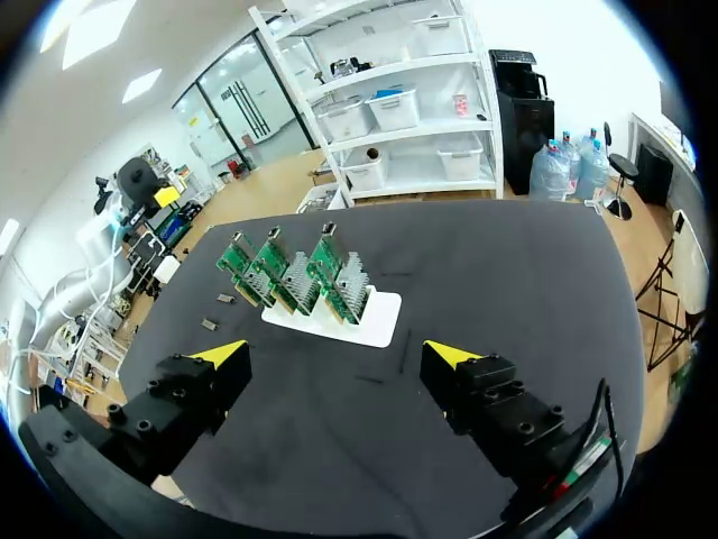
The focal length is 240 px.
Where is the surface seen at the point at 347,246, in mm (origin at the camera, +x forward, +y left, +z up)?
(433, -6, 28)

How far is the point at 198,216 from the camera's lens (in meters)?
3.328

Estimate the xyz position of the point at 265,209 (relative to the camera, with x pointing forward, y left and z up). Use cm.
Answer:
(237.3, 83.2, 55.4)

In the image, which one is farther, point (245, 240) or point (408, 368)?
point (245, 240)

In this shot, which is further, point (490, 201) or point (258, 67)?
point (258, 67)

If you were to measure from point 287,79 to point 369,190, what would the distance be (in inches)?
39.03

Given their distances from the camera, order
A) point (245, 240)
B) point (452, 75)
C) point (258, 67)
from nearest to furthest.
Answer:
point (245, 240) < point (452, 75) < point (258, 67)

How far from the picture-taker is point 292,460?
20.6 centimetres

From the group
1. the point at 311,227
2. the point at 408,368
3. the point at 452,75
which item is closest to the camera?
the point at 408,368

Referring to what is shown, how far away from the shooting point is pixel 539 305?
0.222 m

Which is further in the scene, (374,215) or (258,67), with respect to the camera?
(258,67)

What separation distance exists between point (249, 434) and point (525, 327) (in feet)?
1.268

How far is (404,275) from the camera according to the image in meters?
0.341

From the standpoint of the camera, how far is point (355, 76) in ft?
3.406

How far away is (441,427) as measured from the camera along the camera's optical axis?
18.6cm

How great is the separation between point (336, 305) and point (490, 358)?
0.641 ft

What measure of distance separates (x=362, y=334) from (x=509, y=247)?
25.4 cm

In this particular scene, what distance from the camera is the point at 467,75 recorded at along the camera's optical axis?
3.564ft

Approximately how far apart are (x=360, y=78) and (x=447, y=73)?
2.258 feet

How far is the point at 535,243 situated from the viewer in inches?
10.87

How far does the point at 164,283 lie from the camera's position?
1917mm

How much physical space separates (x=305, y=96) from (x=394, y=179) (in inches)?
33.47

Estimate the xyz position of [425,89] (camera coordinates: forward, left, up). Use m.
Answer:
(1.282, -0.582, 1.229)
